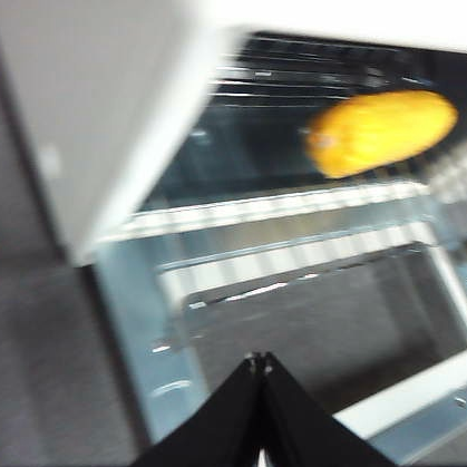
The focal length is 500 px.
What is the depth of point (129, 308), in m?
0.291
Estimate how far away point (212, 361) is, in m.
0.309
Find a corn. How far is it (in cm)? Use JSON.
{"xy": [382, 133], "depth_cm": 31.1}
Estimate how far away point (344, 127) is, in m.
0.305
